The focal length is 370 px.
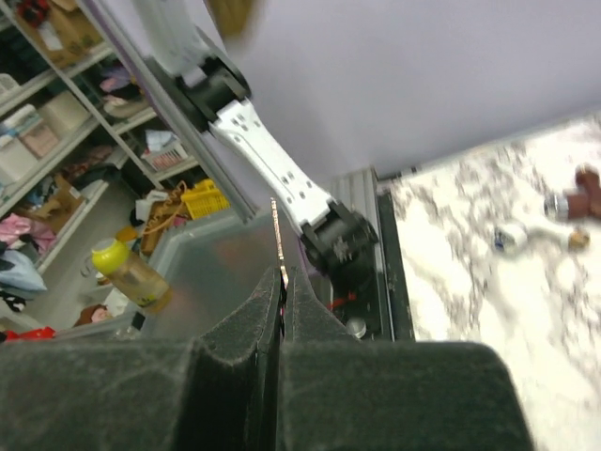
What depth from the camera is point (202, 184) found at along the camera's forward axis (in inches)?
86.43

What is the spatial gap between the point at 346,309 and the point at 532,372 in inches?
9.54

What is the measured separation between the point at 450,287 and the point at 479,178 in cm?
22.6

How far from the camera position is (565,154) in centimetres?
57.3

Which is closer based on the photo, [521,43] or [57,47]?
[521,43]

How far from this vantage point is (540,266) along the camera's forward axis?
18.31 inches

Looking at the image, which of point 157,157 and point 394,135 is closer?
point 394,135

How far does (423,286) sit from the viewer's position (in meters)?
0.524

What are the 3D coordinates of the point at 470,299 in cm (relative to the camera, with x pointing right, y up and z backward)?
(21.8, -9.3, -47.8)

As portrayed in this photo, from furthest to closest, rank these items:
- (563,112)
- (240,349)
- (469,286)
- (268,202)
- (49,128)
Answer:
(49,128), (268,202), (563,112), (469,286), (240,349)

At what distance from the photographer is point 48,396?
3.2 centimetres

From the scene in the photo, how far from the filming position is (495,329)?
437mm

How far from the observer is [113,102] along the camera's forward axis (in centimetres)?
219.7

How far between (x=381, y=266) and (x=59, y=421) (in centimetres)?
57.0

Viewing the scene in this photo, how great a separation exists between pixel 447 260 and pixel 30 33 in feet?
7.634

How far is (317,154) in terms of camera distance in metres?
0.771

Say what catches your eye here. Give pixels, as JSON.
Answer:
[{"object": "thin flat metal key", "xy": [279, 246]}]

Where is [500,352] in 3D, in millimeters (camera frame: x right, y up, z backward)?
(225, -142, -415)
